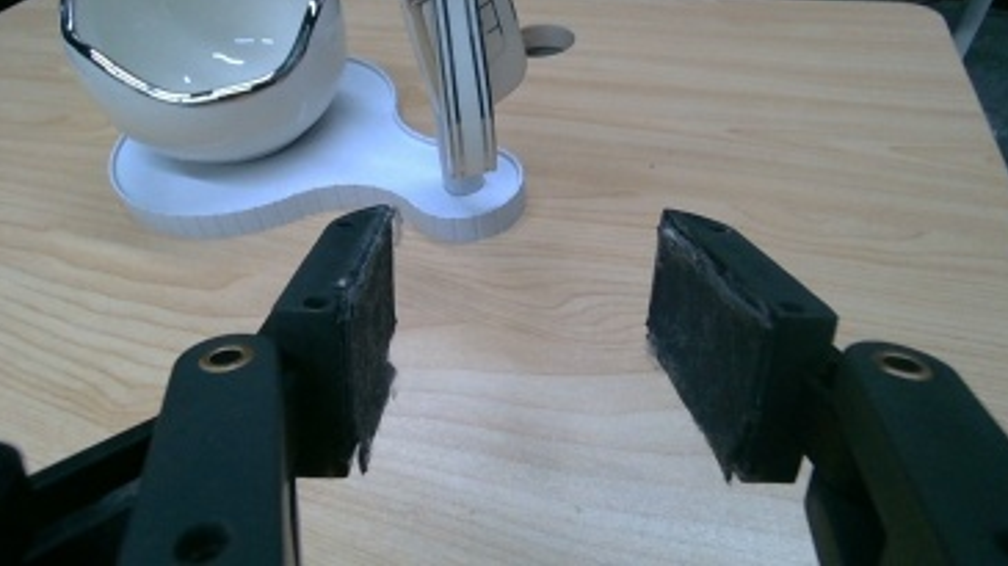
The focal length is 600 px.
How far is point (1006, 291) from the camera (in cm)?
22.9
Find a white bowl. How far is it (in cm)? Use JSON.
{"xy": [205, 23], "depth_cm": 34.2}
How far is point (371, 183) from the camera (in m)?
0.298
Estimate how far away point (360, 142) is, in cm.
32.7
